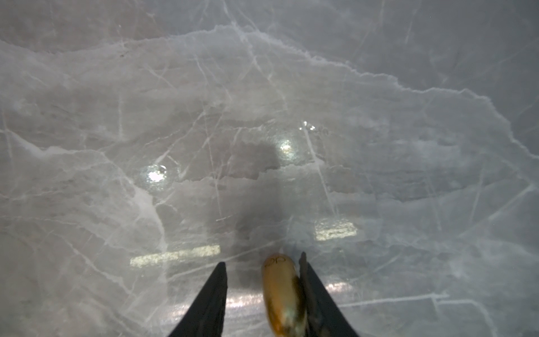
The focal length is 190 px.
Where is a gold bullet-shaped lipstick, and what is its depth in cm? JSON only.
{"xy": [283, 293], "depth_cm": 8.1}
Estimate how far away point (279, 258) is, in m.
0.10
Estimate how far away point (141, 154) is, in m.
0.11
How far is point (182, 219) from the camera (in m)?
0.11
